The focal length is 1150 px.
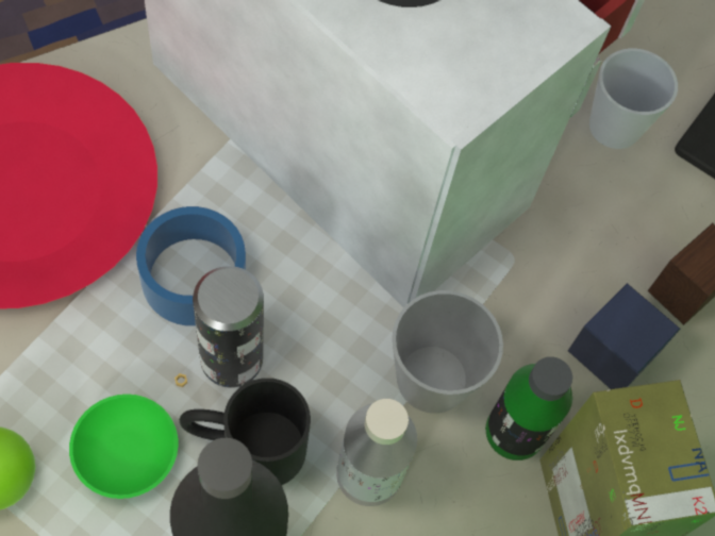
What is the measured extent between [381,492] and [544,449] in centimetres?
15.7

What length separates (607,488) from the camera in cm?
80.6

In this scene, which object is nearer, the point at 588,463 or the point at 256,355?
the point at 588,463

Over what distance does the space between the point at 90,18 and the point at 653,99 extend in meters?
1.181

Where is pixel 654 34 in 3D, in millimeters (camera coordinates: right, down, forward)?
(299, -235, 1164)

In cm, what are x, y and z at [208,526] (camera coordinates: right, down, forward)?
(-9.0, 15.6, 69.2)

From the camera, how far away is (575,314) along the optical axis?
102.3 cm

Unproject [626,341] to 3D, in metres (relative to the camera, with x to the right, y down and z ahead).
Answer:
(0.221, 0.061, 0.952)

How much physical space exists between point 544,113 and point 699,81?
0.354 m

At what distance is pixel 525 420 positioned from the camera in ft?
2.875

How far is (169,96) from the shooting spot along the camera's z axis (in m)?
1.088

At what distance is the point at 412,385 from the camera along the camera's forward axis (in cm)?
90.6

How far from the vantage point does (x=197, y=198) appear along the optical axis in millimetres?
1042

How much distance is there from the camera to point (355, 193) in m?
0.932

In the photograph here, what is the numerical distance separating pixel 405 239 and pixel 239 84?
19.9 centimetres

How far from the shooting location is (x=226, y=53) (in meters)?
0.952

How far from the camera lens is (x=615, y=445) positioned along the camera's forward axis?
0.792m

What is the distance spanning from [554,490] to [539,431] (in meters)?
0.071

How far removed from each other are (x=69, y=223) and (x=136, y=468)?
0.234 meters
